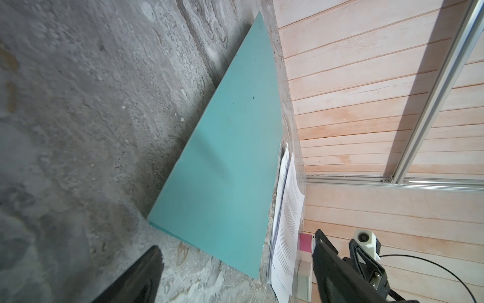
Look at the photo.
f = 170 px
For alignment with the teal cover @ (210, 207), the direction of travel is left.
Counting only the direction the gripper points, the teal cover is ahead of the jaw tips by 2 in.
